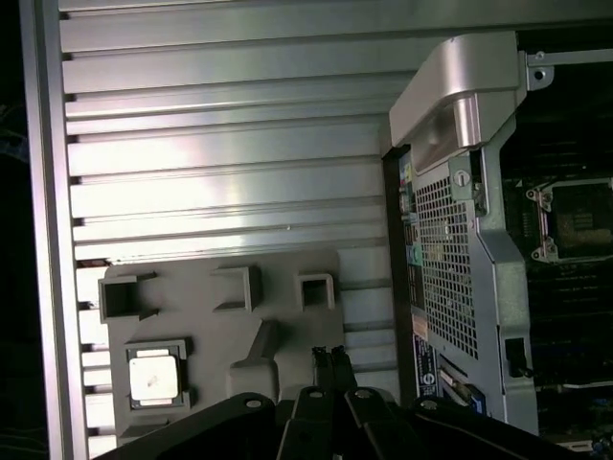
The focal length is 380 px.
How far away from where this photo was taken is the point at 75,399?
356 millimetres

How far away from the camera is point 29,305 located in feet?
3.784

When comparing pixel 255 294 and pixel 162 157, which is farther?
pixel 162 157

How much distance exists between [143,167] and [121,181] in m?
0.025

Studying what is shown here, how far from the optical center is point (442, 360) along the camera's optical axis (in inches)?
12.82

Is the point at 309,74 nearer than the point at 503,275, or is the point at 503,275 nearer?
the point at 503,275

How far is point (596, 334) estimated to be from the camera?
1.129 feet

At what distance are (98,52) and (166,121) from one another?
0.314ft

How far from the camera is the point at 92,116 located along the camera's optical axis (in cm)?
36.0

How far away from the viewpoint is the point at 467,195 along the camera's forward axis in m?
0.207

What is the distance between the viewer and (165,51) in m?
0.360

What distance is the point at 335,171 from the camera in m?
0.360

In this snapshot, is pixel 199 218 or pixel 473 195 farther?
pixel 199 218

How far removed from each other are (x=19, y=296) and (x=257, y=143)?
3.871 ft

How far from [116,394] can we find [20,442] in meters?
1.179

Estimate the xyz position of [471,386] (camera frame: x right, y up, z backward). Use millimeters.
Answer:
(101, -90, -227)

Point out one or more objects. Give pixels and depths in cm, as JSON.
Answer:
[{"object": "grey fixture plate", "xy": [206, 335], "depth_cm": 35.1}]

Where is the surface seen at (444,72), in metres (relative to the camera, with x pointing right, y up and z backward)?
(0.075, 0.088, -0.201)
